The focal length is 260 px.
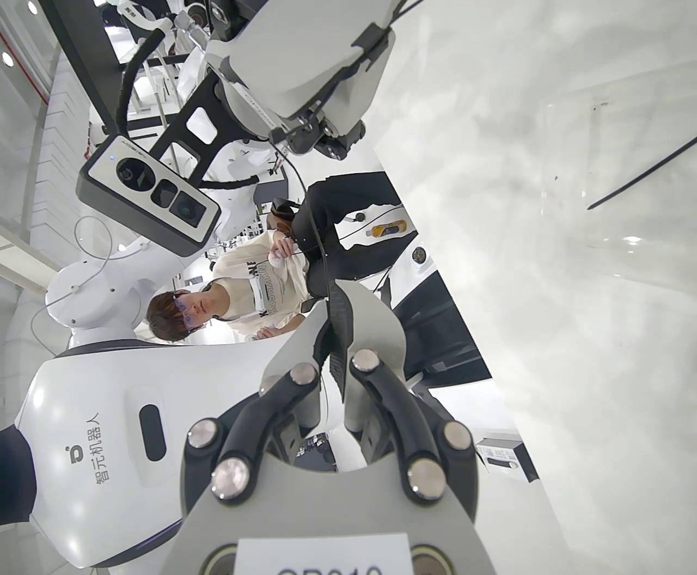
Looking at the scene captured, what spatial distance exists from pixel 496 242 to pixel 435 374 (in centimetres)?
69.3

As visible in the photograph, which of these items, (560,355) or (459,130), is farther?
(459,130)

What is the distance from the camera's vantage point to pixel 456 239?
0.280 meters

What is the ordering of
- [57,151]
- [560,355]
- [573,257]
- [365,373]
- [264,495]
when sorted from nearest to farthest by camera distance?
[264,495] < [365,373] < [573,257] < [560,355] < [57,151]

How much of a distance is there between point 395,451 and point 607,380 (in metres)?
0.211

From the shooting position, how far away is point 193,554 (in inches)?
1.87

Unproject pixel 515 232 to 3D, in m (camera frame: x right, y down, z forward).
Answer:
(0.153, -0.048, 0.211)

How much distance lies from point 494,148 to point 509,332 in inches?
6.64

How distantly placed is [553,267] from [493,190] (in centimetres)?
8.1

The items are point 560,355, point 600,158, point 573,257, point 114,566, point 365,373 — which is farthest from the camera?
point 114,566

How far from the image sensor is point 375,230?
54.06 inches

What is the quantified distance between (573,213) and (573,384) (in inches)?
5.33

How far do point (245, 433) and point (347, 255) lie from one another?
97.4 cm

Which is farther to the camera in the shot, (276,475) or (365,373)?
(365,373)

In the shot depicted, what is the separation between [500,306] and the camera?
24.9 cm

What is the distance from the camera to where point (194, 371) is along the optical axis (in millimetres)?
407

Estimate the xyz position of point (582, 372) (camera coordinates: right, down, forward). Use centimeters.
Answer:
(19.2, 6.3, 18.6)

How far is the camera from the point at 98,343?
37.3cm

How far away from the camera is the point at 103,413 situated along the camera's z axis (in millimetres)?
309

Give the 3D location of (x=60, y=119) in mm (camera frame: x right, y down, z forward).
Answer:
(-3920, -2483, 3372)

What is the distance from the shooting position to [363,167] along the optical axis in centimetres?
161.6

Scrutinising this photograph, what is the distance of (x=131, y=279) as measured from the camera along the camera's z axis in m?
0.433

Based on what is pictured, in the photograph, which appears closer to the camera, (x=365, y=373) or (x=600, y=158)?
(x=365, y=373)
